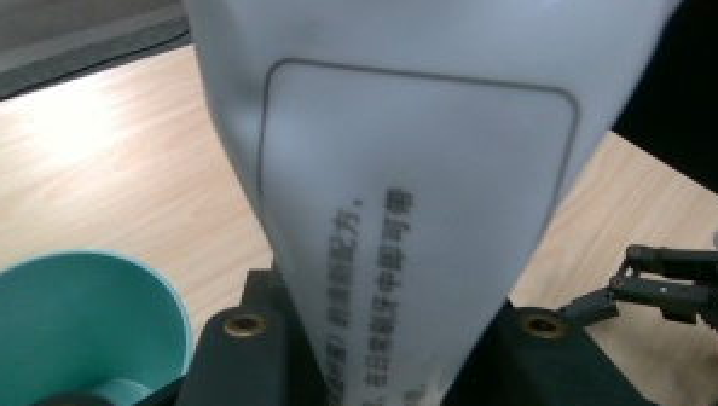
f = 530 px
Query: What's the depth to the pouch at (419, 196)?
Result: 2.2 inches
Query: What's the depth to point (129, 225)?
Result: 12.9 inches
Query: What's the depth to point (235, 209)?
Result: 14.1 inches
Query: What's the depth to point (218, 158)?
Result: 15.3 inches
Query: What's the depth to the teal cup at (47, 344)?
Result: 8.0 inches
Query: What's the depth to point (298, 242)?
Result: 2.4 inches
